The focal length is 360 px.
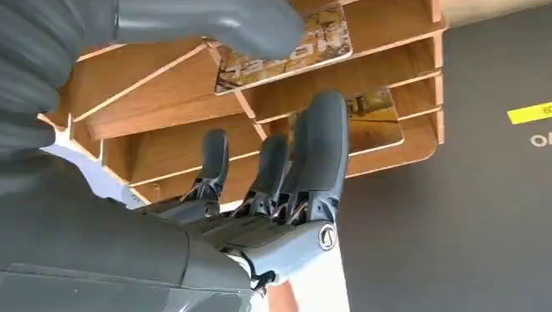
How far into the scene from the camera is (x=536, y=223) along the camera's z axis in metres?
0.216

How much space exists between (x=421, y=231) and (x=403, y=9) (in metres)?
0.147

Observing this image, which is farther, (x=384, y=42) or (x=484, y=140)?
(x=484, y=140)

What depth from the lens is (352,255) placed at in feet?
0.802

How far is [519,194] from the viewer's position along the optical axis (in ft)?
0.746

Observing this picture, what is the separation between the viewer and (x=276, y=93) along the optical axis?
197mm

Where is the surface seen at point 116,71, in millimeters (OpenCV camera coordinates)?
(-83, -45, 195)

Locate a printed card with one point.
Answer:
[315, 40]

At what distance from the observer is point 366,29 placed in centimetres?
16.4

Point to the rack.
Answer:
(380, 2)

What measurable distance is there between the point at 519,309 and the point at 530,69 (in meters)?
0.185

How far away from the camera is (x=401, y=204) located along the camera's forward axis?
0.251m

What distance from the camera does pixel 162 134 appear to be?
0.802ft

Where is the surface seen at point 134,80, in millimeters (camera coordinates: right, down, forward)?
(-72, -39, 189)

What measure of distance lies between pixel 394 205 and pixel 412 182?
0.86 inches

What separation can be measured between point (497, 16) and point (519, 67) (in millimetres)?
64

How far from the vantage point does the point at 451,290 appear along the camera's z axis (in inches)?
8.41
